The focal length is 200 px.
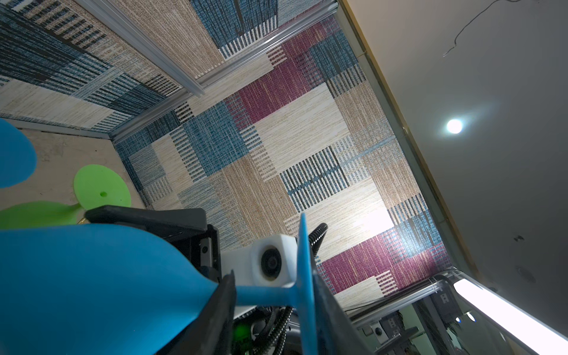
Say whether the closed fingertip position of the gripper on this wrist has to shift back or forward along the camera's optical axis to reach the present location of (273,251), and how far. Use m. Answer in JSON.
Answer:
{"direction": "forward", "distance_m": 0.056}

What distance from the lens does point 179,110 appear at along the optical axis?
0.779 metres

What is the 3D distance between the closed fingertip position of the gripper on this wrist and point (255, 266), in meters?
0.064

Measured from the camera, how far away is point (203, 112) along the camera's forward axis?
0.772m

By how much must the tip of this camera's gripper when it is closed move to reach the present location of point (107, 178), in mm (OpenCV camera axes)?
(-228, -42, 182)

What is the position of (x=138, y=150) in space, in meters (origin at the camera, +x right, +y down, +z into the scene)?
(-0.538, -0.079, 0.800)

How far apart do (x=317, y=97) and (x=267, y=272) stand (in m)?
0.692

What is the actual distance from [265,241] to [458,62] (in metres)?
2.014

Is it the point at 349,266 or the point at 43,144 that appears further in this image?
the point at 349,266

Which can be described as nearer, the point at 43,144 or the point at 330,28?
the point at 43,144

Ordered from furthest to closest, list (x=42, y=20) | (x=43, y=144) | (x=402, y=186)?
(x=402, y=186) → (x=43, y=144) → (x=42, y=20)

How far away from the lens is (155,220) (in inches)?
5.65

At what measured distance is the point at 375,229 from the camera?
745mm

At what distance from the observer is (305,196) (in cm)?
75.6

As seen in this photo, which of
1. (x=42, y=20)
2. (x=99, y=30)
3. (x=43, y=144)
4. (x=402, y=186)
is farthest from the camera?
(x=402, y=186)

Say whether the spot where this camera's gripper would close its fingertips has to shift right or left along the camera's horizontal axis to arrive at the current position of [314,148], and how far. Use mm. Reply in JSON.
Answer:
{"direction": "right", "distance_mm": 156}

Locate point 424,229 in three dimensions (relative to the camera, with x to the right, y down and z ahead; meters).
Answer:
(0.563, 0.200, 0.738)

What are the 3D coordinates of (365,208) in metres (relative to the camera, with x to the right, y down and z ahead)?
(0.346, 0.127, 0.741)

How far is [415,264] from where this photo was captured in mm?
750

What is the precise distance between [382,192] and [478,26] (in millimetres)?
1371

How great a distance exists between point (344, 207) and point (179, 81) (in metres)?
0.688

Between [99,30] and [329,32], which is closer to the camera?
[99,30]

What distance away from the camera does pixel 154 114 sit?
765 millimetres

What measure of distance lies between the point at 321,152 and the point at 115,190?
24.33 inches

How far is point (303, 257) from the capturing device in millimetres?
95

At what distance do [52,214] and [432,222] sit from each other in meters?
1.009

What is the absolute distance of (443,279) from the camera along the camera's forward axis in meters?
0.719
